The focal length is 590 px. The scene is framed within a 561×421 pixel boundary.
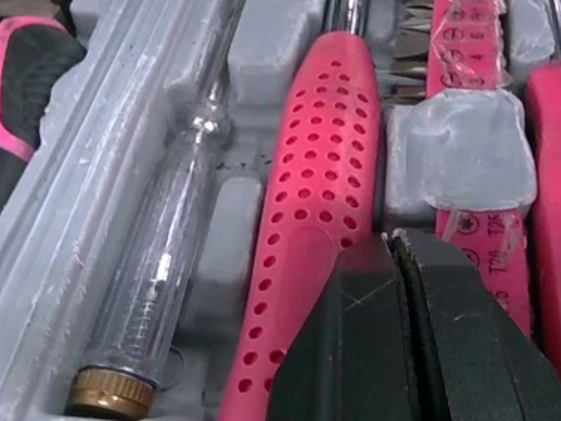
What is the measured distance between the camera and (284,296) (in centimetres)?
10.0

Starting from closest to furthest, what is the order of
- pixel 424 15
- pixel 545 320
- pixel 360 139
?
pixel 545 320
pixel 360 139
pixel 424 15

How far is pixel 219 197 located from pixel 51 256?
0.109 ft

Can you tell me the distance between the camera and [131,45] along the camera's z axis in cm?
13.7

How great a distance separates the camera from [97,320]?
4.07 inches

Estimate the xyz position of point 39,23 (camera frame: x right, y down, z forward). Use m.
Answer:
(-0.058, -0.046, 0.148)

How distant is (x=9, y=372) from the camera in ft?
0.304

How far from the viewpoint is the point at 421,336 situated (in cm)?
6.5

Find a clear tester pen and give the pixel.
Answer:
(164, 252)

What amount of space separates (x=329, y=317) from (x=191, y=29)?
3.62 inches

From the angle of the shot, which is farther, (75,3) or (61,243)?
(75,3)

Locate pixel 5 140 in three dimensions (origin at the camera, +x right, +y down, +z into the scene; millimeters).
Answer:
(-56, -14, 126)

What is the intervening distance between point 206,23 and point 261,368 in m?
0.083

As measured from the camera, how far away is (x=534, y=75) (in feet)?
0.402

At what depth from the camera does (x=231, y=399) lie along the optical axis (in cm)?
9.2

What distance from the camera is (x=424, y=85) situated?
131mm

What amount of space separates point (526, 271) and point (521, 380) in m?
0.043

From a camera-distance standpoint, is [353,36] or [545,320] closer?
[545,320]
